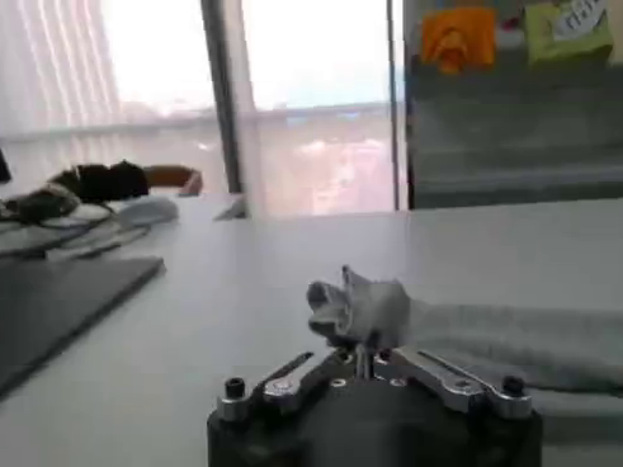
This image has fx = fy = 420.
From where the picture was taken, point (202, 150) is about 1.86 metres away.
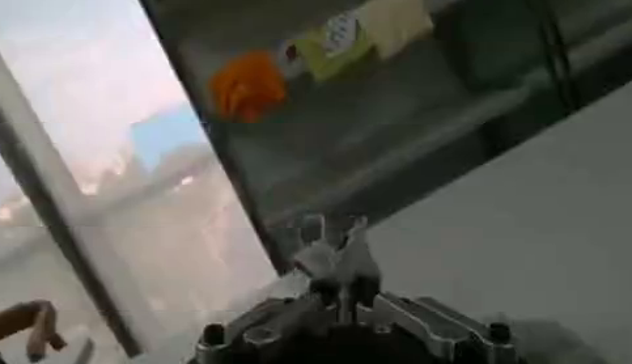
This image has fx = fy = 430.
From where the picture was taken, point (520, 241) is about 0.46 metres away.
